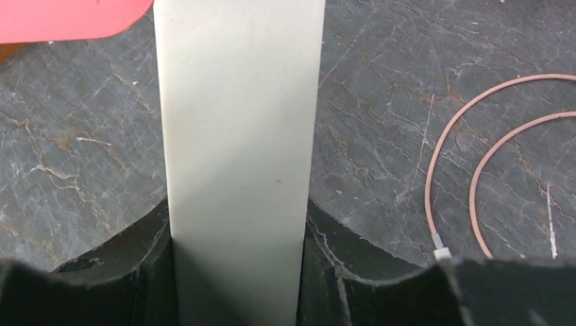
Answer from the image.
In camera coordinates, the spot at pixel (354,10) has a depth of 32.5 cm.
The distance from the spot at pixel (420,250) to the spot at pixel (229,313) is 19.4 cm.
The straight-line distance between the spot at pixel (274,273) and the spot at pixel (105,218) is 24.1 cm.
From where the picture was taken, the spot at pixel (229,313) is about 10.3 cm away.
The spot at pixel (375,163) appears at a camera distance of 28.9 cm.
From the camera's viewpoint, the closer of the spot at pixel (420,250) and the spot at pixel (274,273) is the spot at pixel (274,273).
